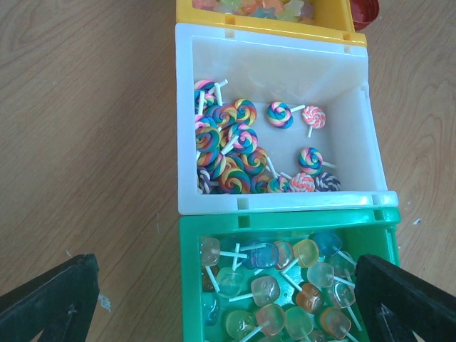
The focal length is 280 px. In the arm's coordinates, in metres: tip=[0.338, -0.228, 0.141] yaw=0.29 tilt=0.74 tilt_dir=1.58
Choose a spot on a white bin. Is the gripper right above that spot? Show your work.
White bin: pixel (266, 68)
Spot straight below the gripper: (203, 265)
Gap right in the picture ≈ 0.050 m
Gap up in the picture ≈ 0.142 m
Picture right, in the arm's axes = (cos(yaw), sin(yaw)) = (cos(0.29), sin(0.29)) = (0.958, 0.286)
Picture up, in the arm's axes = (-sin(yaw), cos(yaw)) = (-0.286, 0.958)
Move = gap right * picture right + gap up * picture up = 0.050 * (0.958, 0.286) + 0.142 * (-0.286, 0.958) = (0.007, 0.150) m
Goal = tip + move = (0.338, -0.228) + (0.007, 0.150) = (0.345, -0.078) m
Length of the move = sqrt(0.007^2 + 0.150^2) = 0.150 m
Lined up (within 0.02 m)? 0.150 >= 0.02, so no
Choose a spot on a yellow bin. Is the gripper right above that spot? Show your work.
Yellow bin: pixel (325, 31)
Spot straight below the gripper: (203, 265)
Gap right in the picture ≈ 0.085 m
Gap up in the picture ≈ 0.159 m
Picture right, in the arm's axes = (cos(yaw), sin(yaw)) = (cos(0.29), sin(0.29)) = (0.958, 0.286)
Picture up, in the arm's axes = (-sin(yaw), cos(yaw)) = (-0.286, 0.958)
Move = gap right * picture right + gap up * picture up = 0.085 * (0.958, 0.286) + 0.159 * (-0.286, 0.958) = (0.036, 0.177) m
Goal = tip + move = (0.338, -0.228) + (0.036, 0.177) = (0.374, -0.051) m
Length of the move = sqrt(0.036^2 + 0.177^2) = 0.181 m
Lined up (within 0.02 m)? 0.181 >= 0.02, so no
